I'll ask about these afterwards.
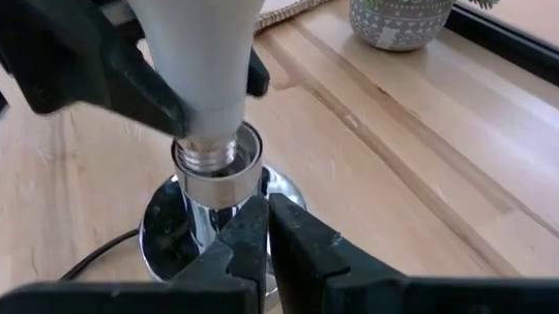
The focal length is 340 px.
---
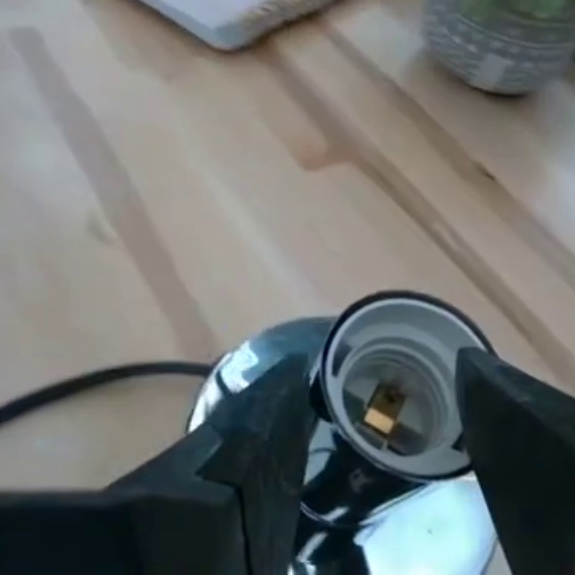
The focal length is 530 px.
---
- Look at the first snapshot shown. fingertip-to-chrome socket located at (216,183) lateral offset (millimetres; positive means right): -19
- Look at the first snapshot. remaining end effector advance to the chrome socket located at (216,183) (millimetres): 30
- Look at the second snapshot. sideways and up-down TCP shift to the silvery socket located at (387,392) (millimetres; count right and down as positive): (0, 8)
